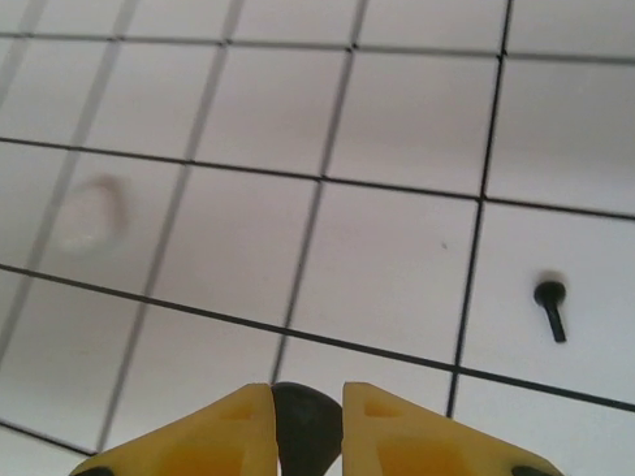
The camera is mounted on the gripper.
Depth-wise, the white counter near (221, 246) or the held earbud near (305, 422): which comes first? the held earbud
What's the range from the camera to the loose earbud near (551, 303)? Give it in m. approx. 0.278 meters
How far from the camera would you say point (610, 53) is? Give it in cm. approx. 31.6 centimeters
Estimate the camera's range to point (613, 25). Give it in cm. approx. 32.1 centimeters
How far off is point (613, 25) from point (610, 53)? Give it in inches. approx. 0.8 inches
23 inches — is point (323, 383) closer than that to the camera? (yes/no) yes
